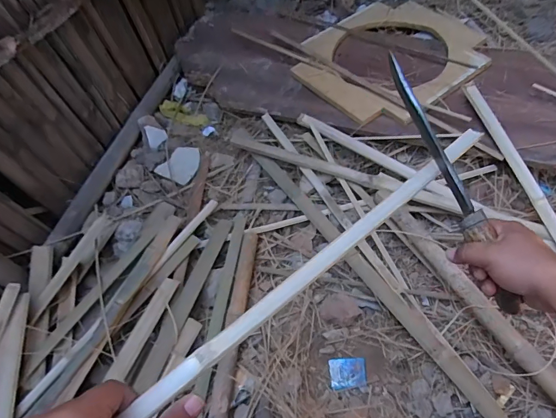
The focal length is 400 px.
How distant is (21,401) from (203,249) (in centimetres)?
42.2

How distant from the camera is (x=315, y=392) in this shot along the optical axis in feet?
2.438

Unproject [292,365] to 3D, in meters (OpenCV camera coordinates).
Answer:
(0.032, 0.303, 0.748)

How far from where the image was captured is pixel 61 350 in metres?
0.808

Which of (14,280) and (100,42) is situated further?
(100,42)

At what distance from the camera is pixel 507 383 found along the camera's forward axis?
67.3cm

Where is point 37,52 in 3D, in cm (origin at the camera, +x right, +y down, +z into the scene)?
(-47.4, -30.7, 95.5)

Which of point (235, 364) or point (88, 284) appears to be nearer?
point (235, 364)

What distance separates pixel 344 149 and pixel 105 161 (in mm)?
602

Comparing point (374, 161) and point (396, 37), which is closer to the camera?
point (374, 161)

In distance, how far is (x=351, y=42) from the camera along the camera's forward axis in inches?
49.76

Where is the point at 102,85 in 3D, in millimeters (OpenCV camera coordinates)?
(-417, -293, 1121)

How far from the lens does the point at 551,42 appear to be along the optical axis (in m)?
1.130

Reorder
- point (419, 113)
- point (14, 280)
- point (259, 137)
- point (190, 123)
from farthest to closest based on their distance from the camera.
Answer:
point (190, 123) > point (259, 137) > point (14, 280) > point (419, 113)

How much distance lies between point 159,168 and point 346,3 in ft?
2.887

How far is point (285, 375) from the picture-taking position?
2.410ft

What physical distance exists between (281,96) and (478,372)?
2.873 feet

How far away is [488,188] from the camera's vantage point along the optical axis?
908 millimetres

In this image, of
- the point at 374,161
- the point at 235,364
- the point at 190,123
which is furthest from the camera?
the point at 190,123

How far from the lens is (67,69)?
3.366 ft

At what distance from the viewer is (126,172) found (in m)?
1.105

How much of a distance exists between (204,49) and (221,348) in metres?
1.164

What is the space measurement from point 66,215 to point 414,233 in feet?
2.553
